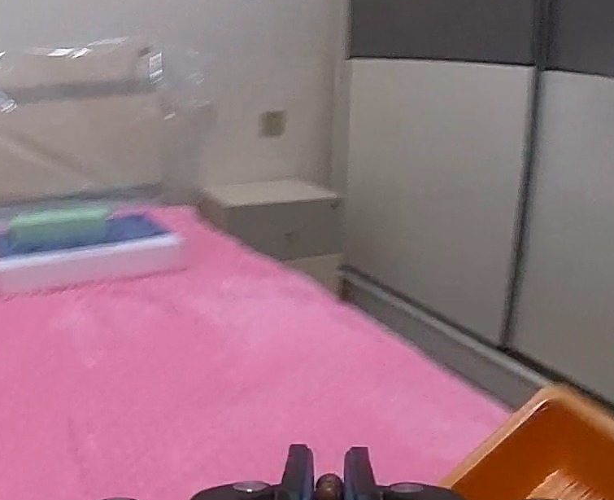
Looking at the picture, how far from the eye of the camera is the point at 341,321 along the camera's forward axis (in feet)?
2.856

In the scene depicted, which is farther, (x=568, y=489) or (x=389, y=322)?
(x=389, y=322)

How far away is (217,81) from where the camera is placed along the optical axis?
1951 millimetres

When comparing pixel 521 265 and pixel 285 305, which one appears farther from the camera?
pixel 521 265

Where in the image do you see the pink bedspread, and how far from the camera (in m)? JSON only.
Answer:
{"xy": [120, 383], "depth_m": 0.684}

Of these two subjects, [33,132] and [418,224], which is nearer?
[33,132]

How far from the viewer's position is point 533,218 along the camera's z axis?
1.515 m

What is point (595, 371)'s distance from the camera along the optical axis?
4.536 feet

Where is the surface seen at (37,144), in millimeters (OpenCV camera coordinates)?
(-782, -320, 1633)

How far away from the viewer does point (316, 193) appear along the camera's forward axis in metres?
1.980

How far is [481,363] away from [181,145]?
114.4 cm

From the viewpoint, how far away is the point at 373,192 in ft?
6.809

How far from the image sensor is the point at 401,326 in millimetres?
1972

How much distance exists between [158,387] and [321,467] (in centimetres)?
23.5

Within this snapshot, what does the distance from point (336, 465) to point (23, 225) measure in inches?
30.63

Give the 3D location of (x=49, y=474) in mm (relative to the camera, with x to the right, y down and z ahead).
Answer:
(-247, 206, 510)

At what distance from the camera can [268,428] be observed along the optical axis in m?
0.606

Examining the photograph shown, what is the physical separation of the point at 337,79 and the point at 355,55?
0.133 m
